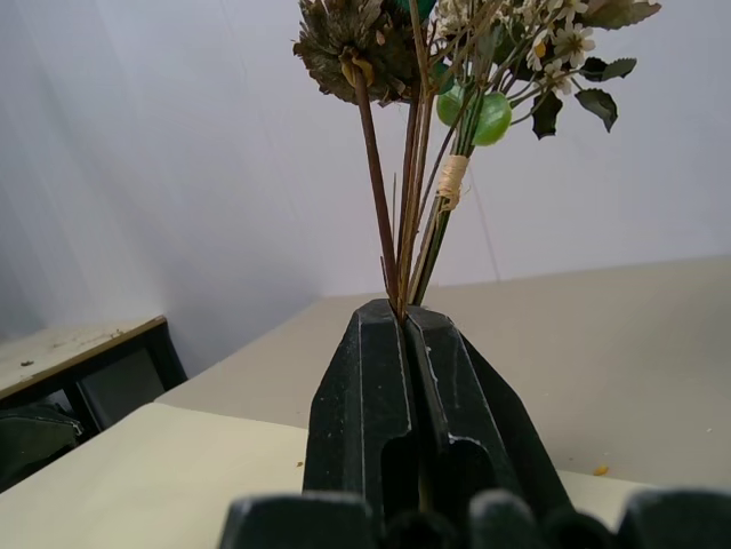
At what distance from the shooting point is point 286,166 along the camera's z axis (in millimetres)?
824

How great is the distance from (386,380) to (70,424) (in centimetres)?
20.2

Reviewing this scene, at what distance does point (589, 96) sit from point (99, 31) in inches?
41.63

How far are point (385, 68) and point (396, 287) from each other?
6.3 cm

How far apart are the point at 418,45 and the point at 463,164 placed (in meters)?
0.114

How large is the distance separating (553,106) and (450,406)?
210mm

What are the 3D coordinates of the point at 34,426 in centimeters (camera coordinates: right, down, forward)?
(-14.4, 6.7, 19.7)

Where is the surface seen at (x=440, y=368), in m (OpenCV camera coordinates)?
(0.012, 0.014, 0.069)

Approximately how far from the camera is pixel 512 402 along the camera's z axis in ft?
0.220

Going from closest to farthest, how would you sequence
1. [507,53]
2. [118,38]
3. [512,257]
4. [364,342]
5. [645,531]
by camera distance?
[645,531]
[364,342]
[507,53]
[512,257]
[118,38]

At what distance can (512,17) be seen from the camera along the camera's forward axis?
207 millimetres

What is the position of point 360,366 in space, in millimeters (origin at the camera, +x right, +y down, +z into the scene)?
(0, 14, 69)

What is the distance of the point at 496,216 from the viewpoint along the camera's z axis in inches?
25.79

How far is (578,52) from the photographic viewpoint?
0.721ft

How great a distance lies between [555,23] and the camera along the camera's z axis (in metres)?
0.211

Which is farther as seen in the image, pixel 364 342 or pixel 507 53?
pixel 507 53

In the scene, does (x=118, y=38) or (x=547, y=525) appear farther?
(x=118, y=38)

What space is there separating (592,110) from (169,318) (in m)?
1.166

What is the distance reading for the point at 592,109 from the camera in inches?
8.87

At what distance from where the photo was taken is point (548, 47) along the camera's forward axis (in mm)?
217

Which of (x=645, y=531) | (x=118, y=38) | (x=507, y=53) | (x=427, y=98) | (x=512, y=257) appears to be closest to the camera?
(x=645, y=531)

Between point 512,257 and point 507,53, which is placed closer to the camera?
point 507,53

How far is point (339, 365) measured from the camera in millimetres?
75
